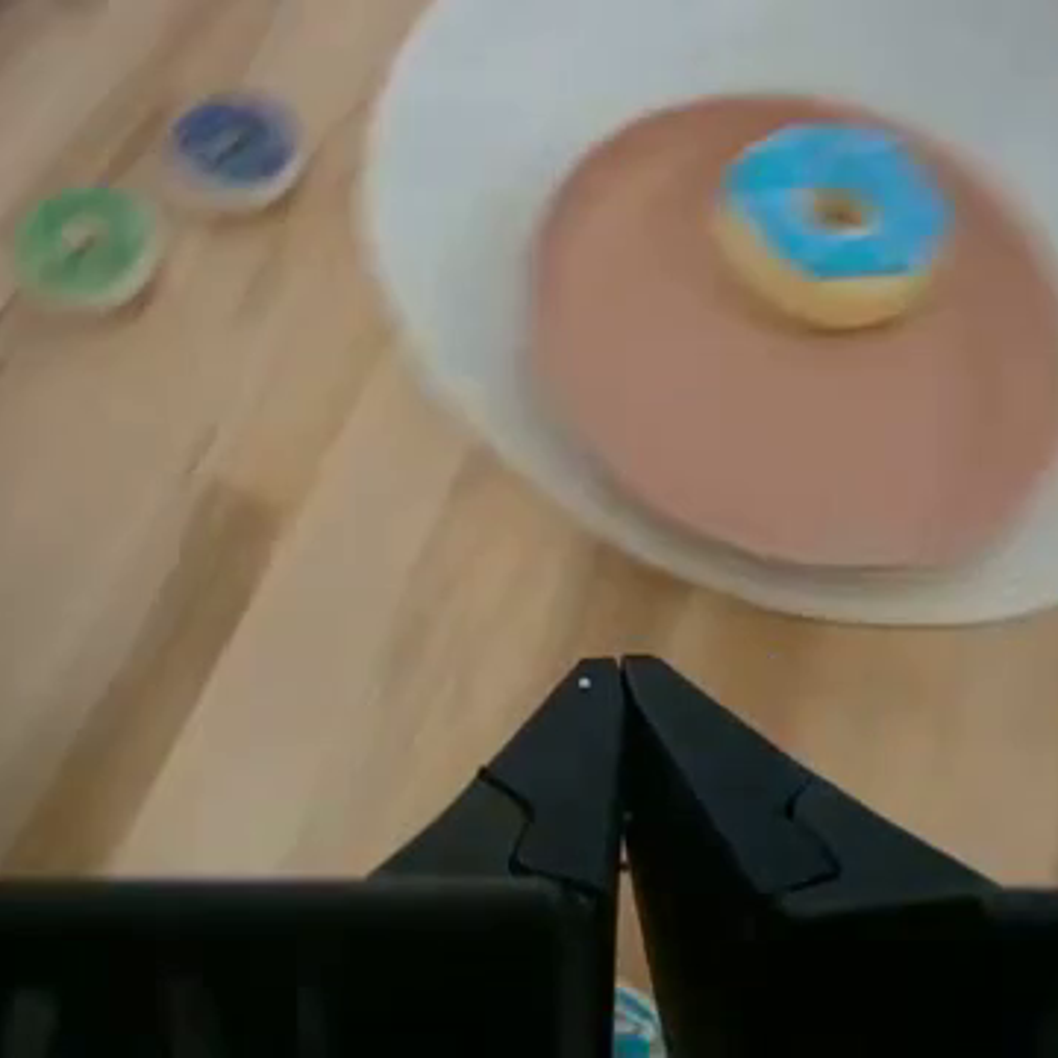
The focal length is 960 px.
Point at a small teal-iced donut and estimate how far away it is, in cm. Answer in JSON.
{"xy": [836, 207], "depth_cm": 34.2}
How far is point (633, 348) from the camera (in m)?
0.34
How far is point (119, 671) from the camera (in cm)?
28.9
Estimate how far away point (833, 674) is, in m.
0.31
